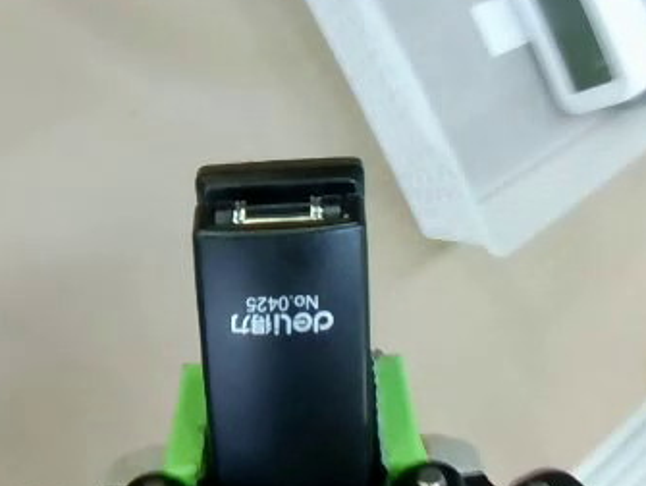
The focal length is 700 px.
Query: What depth does the camera see the black stapler at (x=280, y=340) at? Roughly is fine. Reply in plain English.
Result: About 115 millimeters.
Query: How far back from the lens is point (x=361, y=72)? Roughly is fine. Reply in plain English.
Result: Its depth is about 378 millimeters.
Query: Which is nearer to us in this shot, point (x=307, y=122) or point (x=51, y=380)? Reply in plain English.
Result: It looks like point (x=51, y=380) is nearer.
Query: Which of point (x=432, y=4) or point (x=166, y=369) is the shorter distance from the camera? Reply in plain English.
Result: Point (x=166, y=369) is closer.
Query: distance camera point (x=515, y=323)
Roughly is fine. Reply in plain English.
Result: 438 millimeters.
Query: Give an estimate of the distance between the black stapler at (x=280, y=340) and point (x=432, y=4). Roughly is fine. Reply in plain English.
Result: Around 358 millimeters, point to point.
